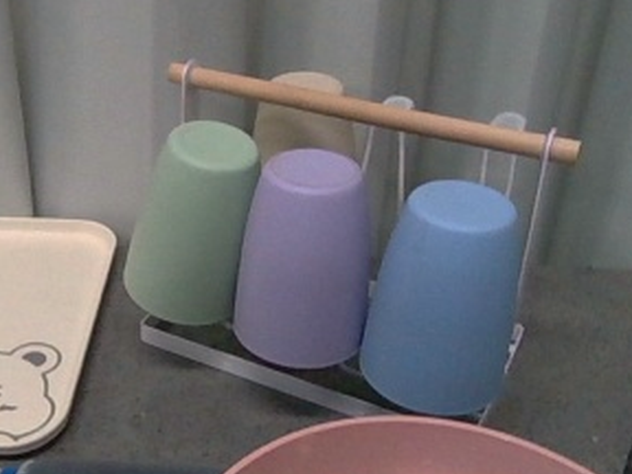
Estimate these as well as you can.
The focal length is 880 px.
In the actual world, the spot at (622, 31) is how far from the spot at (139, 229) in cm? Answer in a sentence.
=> The spot at (622, 31) and the spot at (139, 229) sit about 39.9 cm from each other.
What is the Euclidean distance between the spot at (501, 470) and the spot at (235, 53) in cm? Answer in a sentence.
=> The spot at (501, 470) and the spot at (235, 53) sit about 37.9 cm from each other.
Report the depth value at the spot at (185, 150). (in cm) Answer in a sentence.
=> From the look of it, the spot at (185, 150) is 49.0 cm from the camera.
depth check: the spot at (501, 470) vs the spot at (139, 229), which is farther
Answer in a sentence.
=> Comparing the spot at (139, 229) and the spot at (501, 470), the more distant object is the spot at (139, 229).
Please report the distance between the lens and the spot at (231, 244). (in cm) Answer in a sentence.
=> From the viewpoint of this photo, the spot at (231, 244) is 49.8 cm away.
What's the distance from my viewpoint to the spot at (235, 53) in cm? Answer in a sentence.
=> The distance between the lens and the spot at (235, 53) is 65.2 cm.
